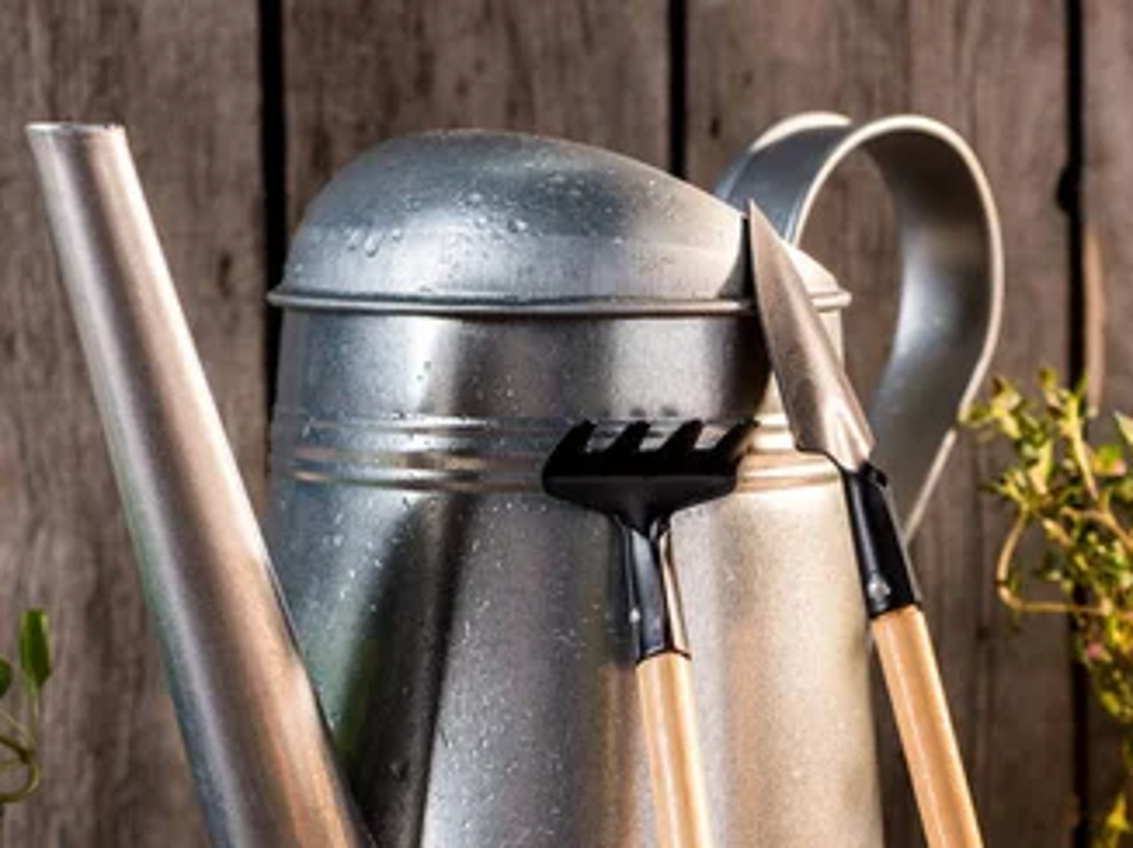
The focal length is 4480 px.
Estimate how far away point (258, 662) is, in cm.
91.8
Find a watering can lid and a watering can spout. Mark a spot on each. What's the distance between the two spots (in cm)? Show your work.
Watering can lid: at (516, 238), depth: about 92.6 cm
Watering can spout: at (231, 669), depth: about 91.6 cm
Offset in the image plane: about 10.6 cm
Depth offset = 92.6 - 91.6 = 1.0 cm
Distance = sqrt(offset in the image plane^2 + depth offset^2) = sqrt(10.6^2 + 1.0^2) = 10.6 cm
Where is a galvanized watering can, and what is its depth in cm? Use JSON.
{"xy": [512, 689], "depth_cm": 93.6}
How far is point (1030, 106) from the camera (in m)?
1.132
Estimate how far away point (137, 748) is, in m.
1.140
